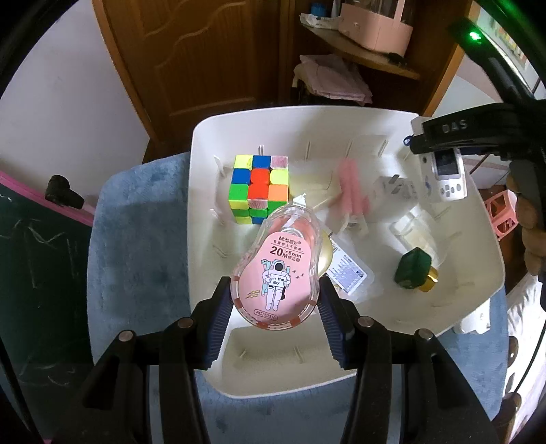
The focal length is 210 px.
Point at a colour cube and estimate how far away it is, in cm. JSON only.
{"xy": [258, 188], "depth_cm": 18.1}
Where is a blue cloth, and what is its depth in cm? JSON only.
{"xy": [137, 273], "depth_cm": 20.4}
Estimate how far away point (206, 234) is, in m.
0.17
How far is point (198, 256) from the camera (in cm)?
14.5
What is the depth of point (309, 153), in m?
0.25
